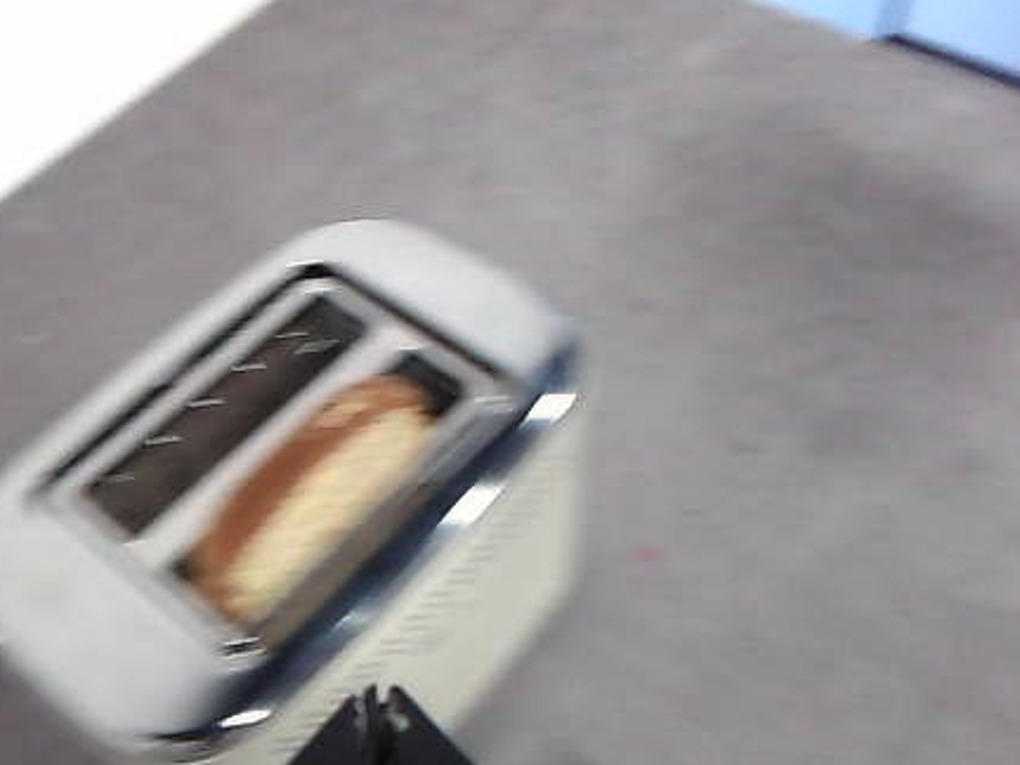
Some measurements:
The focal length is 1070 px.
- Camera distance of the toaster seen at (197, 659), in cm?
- ~37.3 cm
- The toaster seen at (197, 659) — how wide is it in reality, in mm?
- ~249 mm
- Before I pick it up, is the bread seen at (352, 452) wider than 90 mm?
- no
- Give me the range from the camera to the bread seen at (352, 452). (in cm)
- ~37.7 cm
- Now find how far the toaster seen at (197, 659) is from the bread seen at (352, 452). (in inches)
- ~3.6 in
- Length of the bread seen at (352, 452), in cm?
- ~10.6 cm
